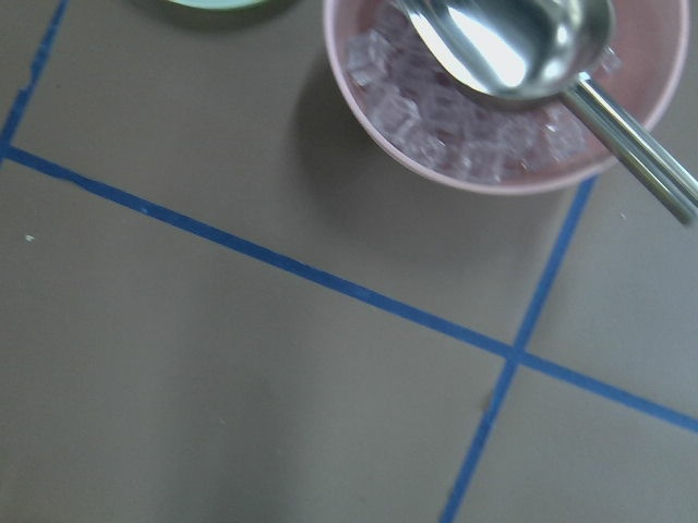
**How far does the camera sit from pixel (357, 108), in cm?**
28.7 cm

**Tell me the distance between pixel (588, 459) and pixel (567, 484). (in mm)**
24 mm

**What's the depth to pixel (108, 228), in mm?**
363 mm

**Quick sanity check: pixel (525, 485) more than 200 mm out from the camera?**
Yes

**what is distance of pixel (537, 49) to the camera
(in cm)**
28.7 cm

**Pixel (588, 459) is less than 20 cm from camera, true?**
No

